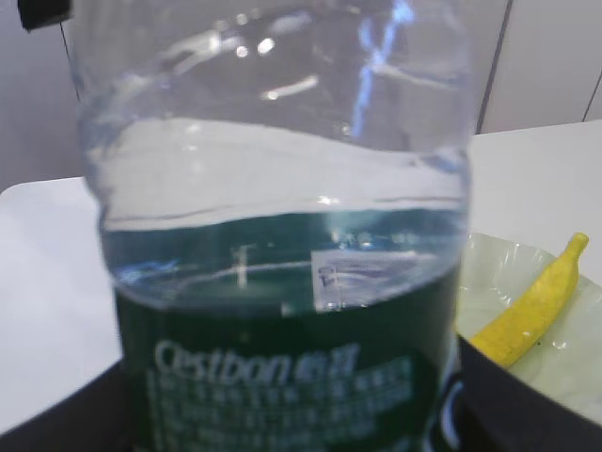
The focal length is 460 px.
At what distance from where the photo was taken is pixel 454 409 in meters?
0.075

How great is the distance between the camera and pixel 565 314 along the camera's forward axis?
1.532ft

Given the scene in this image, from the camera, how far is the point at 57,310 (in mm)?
496

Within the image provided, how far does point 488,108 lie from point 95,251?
135.4cm

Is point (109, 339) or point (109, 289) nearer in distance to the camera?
point (109, 339)

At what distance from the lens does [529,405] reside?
0.231 ft

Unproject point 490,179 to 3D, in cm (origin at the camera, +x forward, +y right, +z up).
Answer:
(74.6, 30.2, 4.6)

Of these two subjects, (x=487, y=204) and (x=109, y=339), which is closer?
(x=109, y=339)

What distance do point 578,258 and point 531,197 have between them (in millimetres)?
260

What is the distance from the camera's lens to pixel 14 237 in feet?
1.976

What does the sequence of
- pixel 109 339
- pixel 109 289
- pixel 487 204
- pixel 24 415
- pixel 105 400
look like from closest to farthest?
1. pixel 105 400
2. pixel 24 415
3. pixel 109 339
4. pixel 109 289
5. pixel 487 204

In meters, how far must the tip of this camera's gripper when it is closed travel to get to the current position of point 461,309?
0.427

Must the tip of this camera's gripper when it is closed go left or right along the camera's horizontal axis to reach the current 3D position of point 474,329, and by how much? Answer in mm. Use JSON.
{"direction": "right", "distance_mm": 178}

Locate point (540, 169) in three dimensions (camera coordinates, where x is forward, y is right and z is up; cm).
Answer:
(78.1, 39.9, 6.5)

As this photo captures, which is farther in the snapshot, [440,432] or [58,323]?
[58,323]

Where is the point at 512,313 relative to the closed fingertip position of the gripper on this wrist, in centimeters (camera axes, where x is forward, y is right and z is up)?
(33.3, 20.6, -7.7)

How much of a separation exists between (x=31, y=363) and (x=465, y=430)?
0.477 meters

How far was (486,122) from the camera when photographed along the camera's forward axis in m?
1.567

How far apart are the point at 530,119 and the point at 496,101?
0.158 metres

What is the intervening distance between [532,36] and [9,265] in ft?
4.448

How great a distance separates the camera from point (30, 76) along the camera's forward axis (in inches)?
46.08

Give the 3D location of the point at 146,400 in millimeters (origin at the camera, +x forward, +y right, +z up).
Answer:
(73, -25, -30)

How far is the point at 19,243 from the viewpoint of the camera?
59.3cm

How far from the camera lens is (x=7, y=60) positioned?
3.723 feet

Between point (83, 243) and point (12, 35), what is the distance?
802 millimetres

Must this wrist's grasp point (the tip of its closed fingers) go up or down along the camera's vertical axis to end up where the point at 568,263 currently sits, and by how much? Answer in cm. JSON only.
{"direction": "down", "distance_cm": 2.9}

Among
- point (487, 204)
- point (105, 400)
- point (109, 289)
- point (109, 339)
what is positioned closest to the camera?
point (105, 400)
